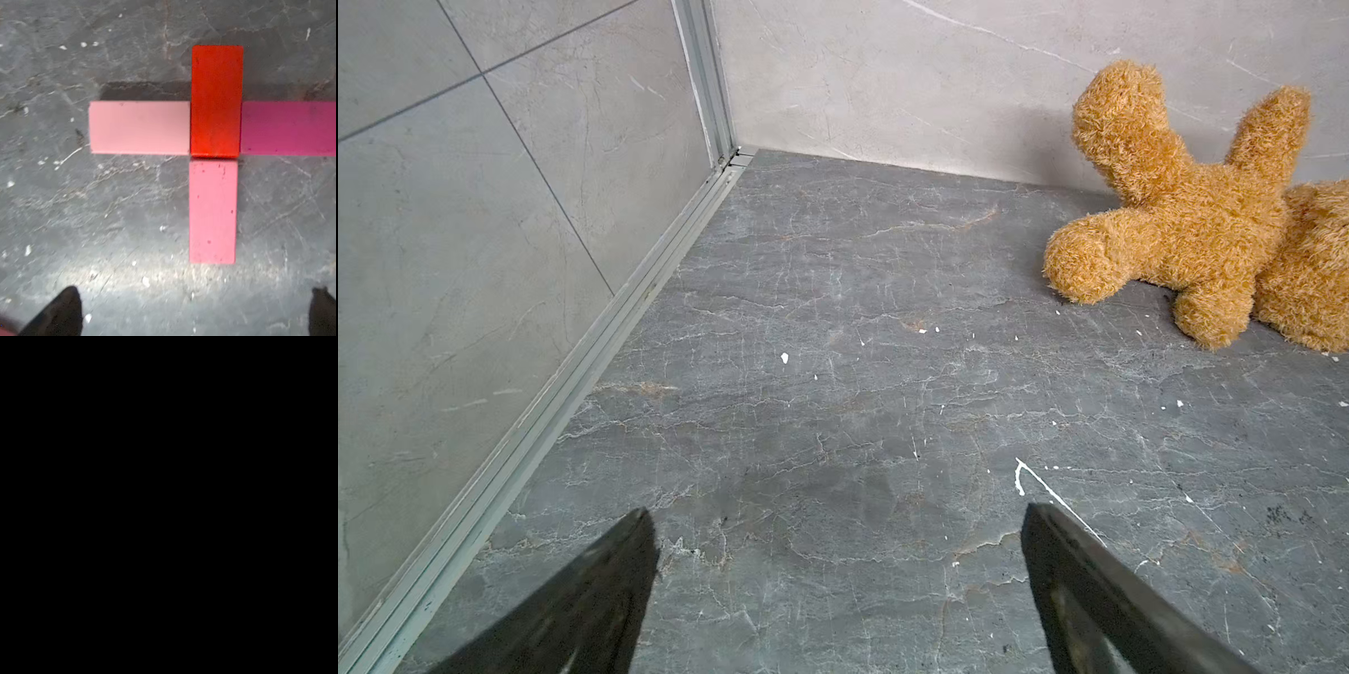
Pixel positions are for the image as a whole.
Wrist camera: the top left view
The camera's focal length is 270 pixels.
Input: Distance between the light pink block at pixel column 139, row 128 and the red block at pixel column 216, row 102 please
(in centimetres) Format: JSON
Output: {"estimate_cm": 4.7}
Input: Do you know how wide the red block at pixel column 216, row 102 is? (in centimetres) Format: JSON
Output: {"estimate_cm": 2.9}
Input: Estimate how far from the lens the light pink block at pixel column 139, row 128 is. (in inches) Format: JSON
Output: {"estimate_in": 6.3}
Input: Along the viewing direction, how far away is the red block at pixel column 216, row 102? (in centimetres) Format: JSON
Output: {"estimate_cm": 15.5}
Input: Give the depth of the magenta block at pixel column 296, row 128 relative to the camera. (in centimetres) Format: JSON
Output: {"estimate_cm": 15.5}
